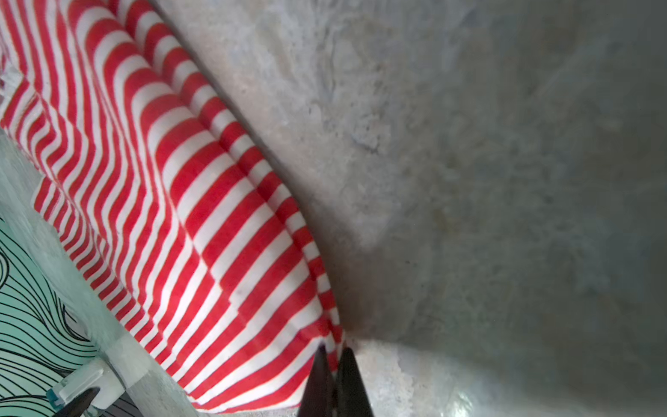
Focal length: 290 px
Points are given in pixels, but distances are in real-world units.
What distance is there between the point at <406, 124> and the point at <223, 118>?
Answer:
About 2.3 inches, straight-line.
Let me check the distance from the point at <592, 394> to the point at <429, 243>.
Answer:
1.8 inches or so.
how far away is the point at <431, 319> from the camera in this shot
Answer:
Approximately 3.3 inches.
